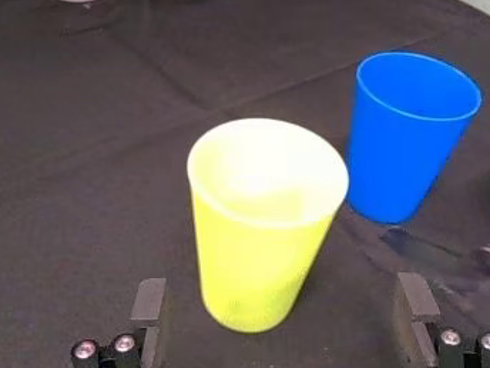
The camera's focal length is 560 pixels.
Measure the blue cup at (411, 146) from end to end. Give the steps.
Actual size ≈ 9.4 cm
Endpoints: (401, 222), (423, 57)
Size in the image = √((423 - 401)² + (222 - 57)²) = 166 px
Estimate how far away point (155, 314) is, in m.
0.160
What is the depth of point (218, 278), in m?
0.232
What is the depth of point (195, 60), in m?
0.440
